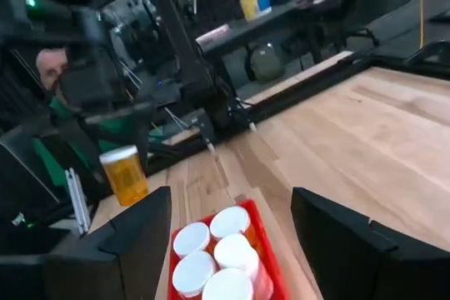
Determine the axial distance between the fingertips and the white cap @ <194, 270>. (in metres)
About 0.110 metres.

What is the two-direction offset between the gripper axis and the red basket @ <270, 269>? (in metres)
0.048 metres to the right, 0.145 metres down.

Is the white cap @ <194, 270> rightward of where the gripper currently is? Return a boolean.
False

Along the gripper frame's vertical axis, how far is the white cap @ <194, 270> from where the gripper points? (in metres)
0.147 metres down.

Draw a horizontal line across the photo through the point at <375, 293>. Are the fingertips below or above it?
Above.

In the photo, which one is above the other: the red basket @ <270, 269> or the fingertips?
The fingertips.

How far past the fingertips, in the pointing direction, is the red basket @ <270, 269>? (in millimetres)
About 108 millimetres.

